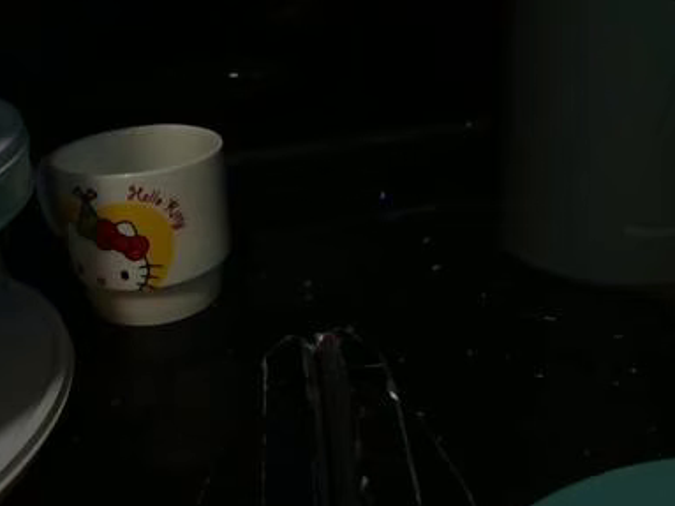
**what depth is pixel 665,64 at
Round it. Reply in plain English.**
Measured from the camera, pixel 665,64 is 0.32 meters away.

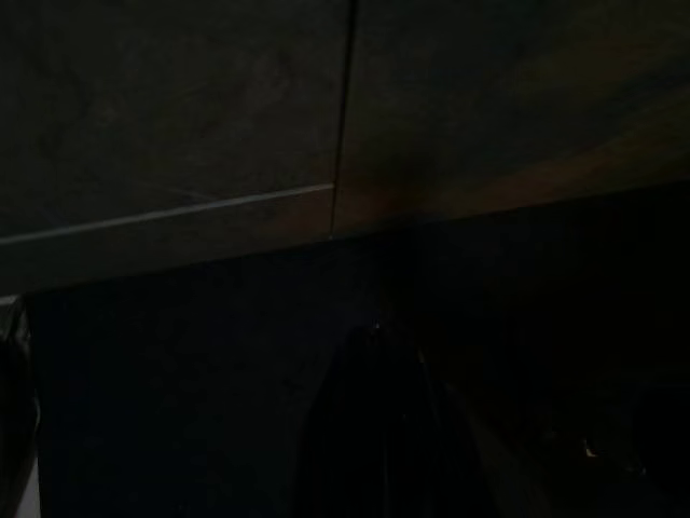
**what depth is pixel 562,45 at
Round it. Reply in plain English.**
Measured from the camera, pixel 562,45 is 0.24 meters away.

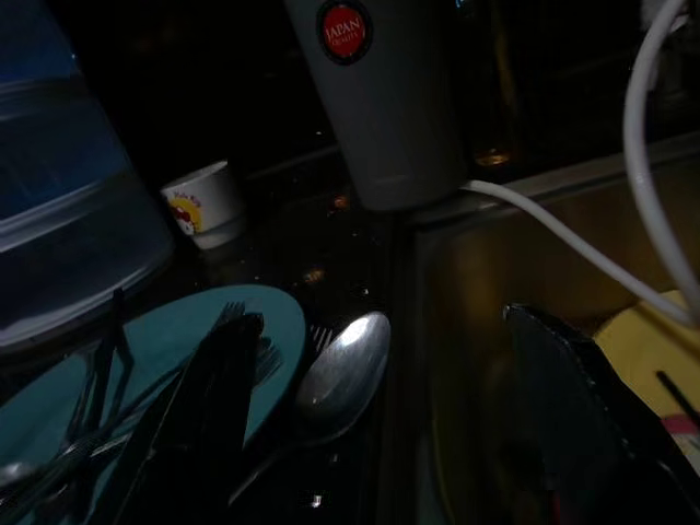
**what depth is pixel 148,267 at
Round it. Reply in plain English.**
Measured from the camera, pixel 148,267 is 0.48 meters away.

